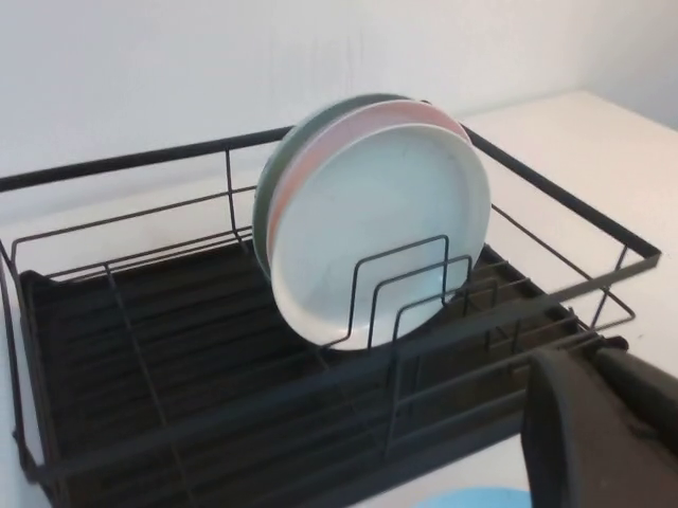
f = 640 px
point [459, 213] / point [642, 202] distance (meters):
0.319
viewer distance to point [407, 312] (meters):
0.531
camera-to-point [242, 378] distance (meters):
0.524
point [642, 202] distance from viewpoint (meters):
0.712
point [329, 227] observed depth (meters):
0.473
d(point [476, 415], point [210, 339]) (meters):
0.233
